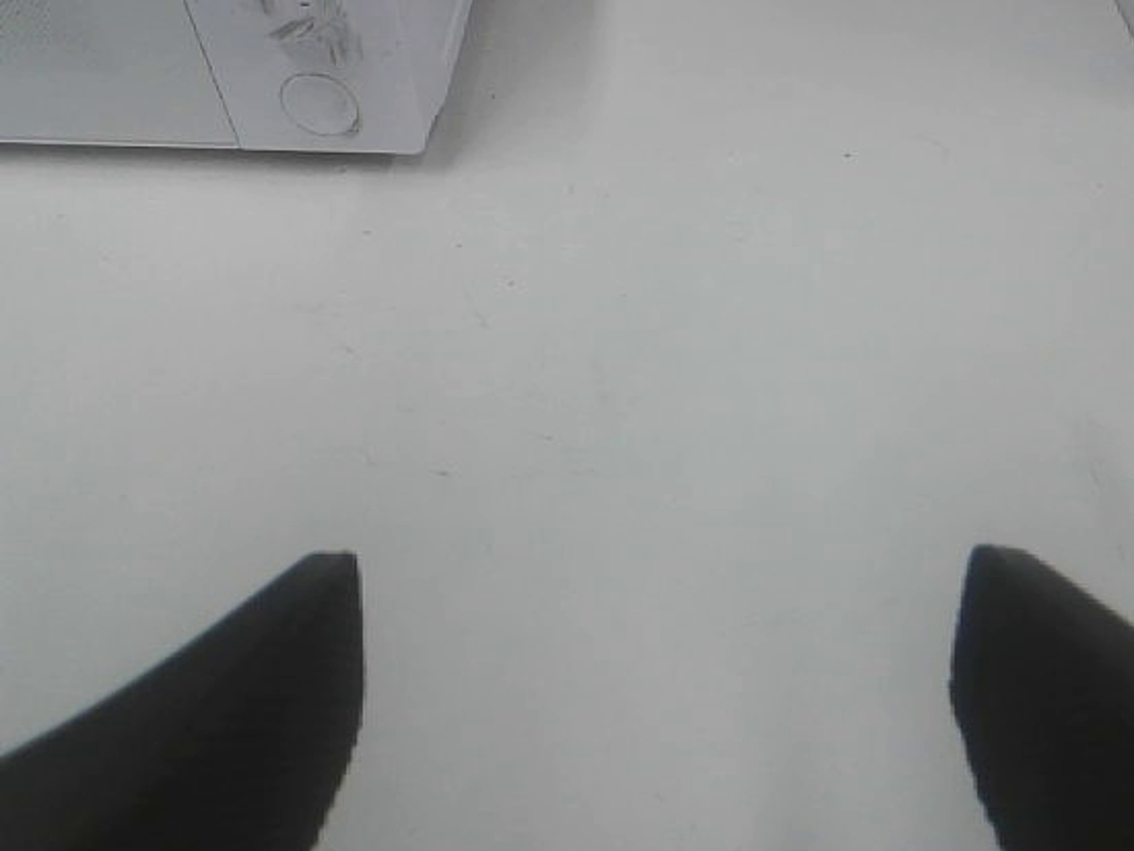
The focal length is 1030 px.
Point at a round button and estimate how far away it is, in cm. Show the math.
Position in the image: (318, 101)
Edges: (283, 105), (357, 105)
Size in the image = 357 - 283 = 74 px
Physical size ~ 3.6 cm
Depth = focal length * physical size / size in the image = 1030 * 3.6 / 74 = 50.1 cm
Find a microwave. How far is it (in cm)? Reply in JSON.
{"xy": [277, 25], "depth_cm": 44.8}
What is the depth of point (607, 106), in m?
0.58
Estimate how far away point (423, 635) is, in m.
0.37
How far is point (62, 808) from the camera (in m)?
0.07
